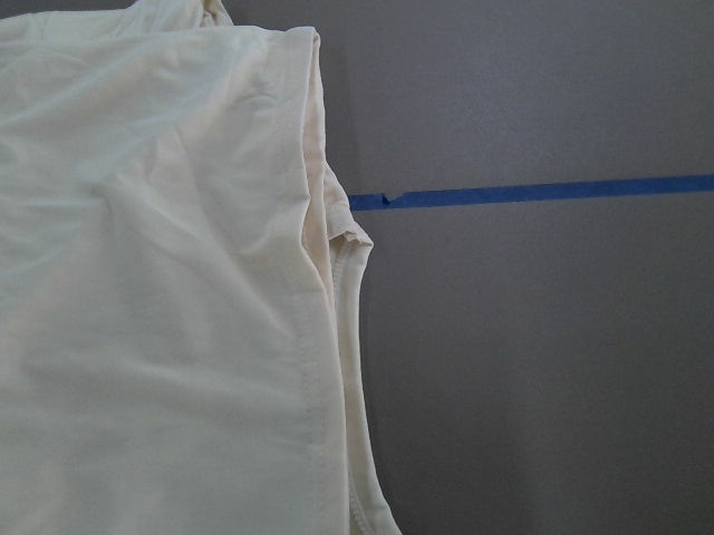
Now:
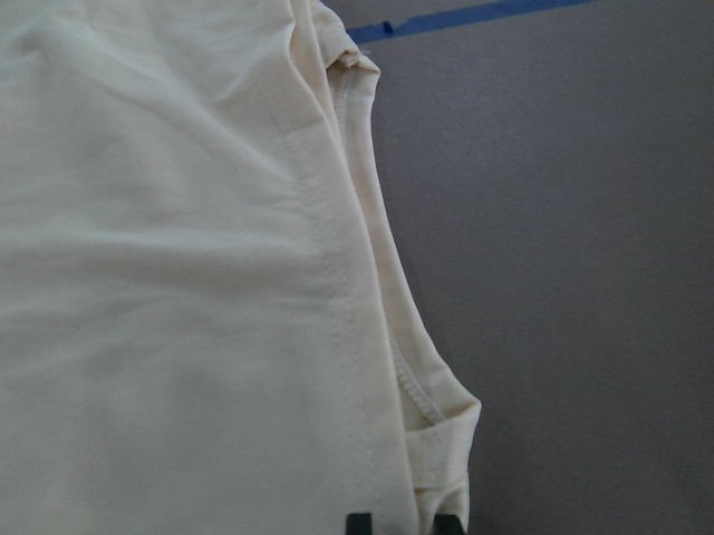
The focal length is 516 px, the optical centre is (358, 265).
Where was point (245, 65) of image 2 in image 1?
[266, 230]
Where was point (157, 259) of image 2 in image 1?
[185, 393]
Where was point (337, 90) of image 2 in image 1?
[337, 256]
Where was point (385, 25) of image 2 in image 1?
[383, 196]
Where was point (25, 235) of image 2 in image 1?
[86, 359]
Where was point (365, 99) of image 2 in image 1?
[358, 268]
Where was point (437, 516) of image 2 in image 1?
out of view
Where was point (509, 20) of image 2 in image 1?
[485, 206]
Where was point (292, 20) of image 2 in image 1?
[308, 197]
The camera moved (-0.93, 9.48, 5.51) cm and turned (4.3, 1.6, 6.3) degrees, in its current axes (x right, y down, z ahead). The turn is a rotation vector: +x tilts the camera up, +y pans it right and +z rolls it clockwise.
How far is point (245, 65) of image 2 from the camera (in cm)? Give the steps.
In image 1: (266, 230)
Lens distortion: small
Without the rotation = (266, 230) rotated by (-4.3, -1.6, -6.3) degrees = (250, 280)
Parallax in y = 280 - 65 = 215 px
Pixels from centre = 280 - 265 = 15 px
Depth = (focal length * move down - pixels from centre * move ahead) / parallax = (516 * 9.48 - 15 * 5.51) / 215 = (4891.68 - 82.65) / 215 = 4809.03 / 215 = 22.4 cm
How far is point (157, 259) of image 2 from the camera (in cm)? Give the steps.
In image 1: (185, 393)
Lens distortion: small
Without the rotation = (185, 393) rotated by (-4.3, -1.6, -6.3) degrees = (182, 456)
Parallax in y = 456 - 259 = 197 px
Pixels from centre = 456 - 265 = 191 px
Depth = (focal length * move down - pixels from centre * move ahead) / parallax = (516 * 9.48 - 191 * 5.51) / 197 = (4891.68 - 1052.41) / 197 = 3839.27 / 197 = 19.5 cm
